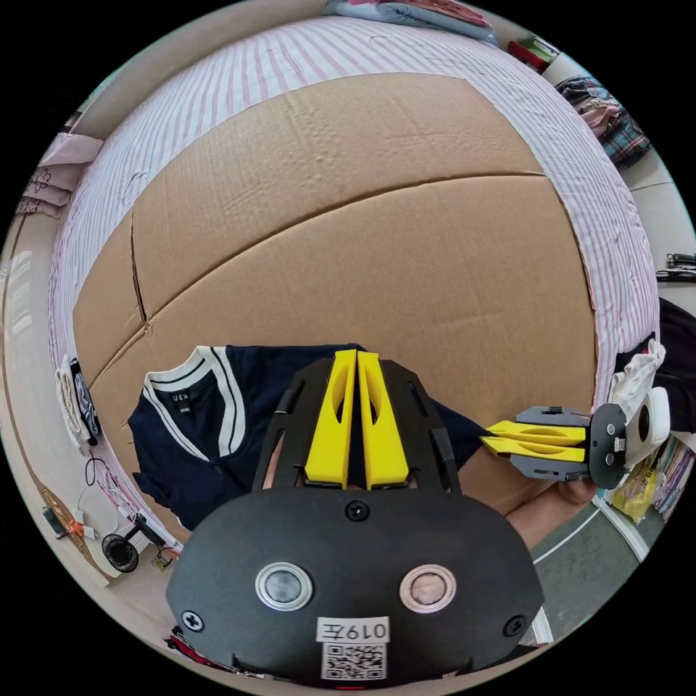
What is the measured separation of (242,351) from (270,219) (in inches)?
7.20

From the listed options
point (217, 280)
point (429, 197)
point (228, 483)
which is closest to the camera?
point (429, 197)

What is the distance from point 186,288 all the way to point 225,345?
0.401 feet

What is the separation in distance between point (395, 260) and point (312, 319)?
12.7 cm

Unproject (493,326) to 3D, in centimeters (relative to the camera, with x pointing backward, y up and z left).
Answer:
(-23.7, 3.5, -19.5)

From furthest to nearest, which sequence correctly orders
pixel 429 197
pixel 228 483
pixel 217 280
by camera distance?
pixel 228 483 → pixel 217 280 → pixel 429 197

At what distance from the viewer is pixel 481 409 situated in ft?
0.85

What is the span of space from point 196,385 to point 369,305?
0.29 metres

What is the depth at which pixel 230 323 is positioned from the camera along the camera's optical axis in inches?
10.18

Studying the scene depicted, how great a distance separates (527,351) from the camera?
0.782 feet

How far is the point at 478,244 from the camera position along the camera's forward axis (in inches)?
8.66

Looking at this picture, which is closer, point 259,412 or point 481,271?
point 481,271

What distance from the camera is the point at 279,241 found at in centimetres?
23.5

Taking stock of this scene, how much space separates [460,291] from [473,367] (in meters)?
0.10

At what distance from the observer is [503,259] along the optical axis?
22.0 cm

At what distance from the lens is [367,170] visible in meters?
0.21

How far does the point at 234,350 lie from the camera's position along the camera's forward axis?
24.8cm

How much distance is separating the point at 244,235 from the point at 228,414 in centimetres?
26.4

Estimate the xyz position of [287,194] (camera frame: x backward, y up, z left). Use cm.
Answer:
(-21.9, 21.3, 8.6)

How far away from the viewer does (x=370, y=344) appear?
253 millimetres

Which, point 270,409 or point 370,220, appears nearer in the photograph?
point 370,220

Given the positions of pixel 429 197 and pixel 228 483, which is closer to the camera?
pixel 429 197

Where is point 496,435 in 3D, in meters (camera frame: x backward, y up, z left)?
(-0.237, -0.120, -0.212)
